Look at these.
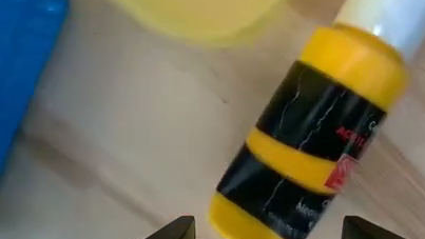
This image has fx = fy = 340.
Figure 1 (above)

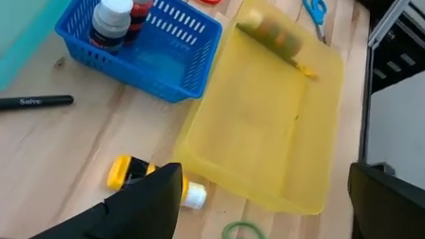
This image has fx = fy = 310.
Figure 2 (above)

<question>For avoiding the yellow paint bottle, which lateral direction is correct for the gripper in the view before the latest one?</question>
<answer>left</answer>
